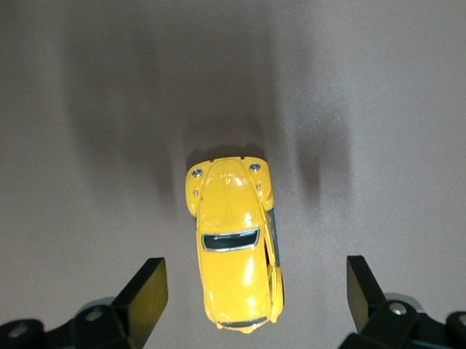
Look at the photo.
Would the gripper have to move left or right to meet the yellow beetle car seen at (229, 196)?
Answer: Left
